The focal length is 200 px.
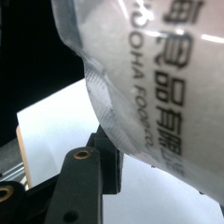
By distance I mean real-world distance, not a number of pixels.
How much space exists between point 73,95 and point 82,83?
3.4 cm

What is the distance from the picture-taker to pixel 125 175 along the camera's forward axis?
22.6 cm

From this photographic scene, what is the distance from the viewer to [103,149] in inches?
3.42

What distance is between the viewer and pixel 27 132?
342mm

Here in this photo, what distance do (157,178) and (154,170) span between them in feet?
0.034

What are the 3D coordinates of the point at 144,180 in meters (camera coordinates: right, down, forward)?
(0.035, 0.073, 0.214)

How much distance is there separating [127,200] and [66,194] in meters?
0.160

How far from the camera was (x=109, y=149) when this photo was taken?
86mm

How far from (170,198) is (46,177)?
154 millimetres

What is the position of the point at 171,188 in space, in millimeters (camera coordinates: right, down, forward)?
(60, 77, 197)

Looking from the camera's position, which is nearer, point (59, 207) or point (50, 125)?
point (59, 207)

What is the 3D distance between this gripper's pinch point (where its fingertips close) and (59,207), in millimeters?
67

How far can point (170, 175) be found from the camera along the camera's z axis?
0.207 meters

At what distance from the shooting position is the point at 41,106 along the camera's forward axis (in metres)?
0.372

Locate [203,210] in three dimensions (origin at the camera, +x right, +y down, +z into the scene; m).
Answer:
(0.082, 0.089, 0.174)

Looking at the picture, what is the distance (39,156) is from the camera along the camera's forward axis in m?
0.293

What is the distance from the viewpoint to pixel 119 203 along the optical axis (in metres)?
0.206

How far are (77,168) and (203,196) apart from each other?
0.157 m

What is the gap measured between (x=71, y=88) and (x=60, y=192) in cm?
33.7

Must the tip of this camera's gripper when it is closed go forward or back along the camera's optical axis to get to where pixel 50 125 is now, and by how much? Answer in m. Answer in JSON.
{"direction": "forward", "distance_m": 0.221}

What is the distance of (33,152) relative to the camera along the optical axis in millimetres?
304
